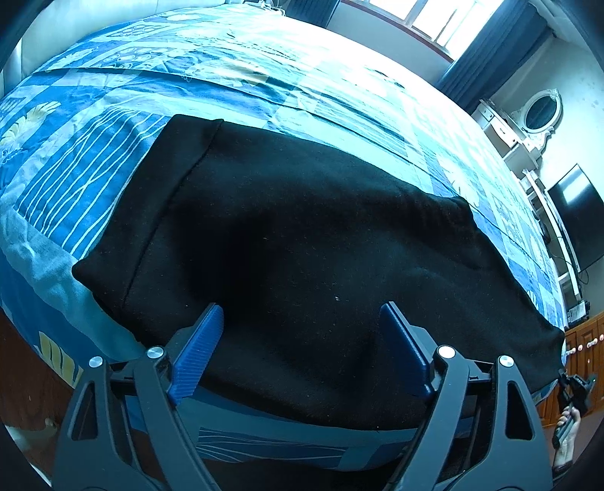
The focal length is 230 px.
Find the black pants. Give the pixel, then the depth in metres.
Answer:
(302, 235), 0.134 metres

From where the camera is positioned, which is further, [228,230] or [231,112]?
[231,112]

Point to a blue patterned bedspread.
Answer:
[264,76]

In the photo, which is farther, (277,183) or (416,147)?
(416,147)

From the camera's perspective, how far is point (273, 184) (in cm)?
13.9

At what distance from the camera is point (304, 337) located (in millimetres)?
114

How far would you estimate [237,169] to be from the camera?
0.141 m

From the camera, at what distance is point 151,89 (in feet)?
0.633

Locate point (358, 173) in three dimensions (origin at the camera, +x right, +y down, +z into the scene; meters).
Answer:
(0.044, -0.055, 0.171)

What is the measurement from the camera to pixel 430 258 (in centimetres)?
17.6

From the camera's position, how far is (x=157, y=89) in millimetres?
196

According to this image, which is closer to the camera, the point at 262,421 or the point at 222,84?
the point at 262,421

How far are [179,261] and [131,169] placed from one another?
9.7cm

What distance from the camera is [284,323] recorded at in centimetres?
11.4

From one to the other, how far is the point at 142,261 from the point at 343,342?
11.7 cm

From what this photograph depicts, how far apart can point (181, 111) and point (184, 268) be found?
0.177 metres

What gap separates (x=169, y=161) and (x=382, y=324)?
0.535ft

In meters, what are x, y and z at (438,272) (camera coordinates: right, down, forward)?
(0.116, 0.024, 0.172)

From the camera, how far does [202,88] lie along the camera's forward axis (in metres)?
0.220
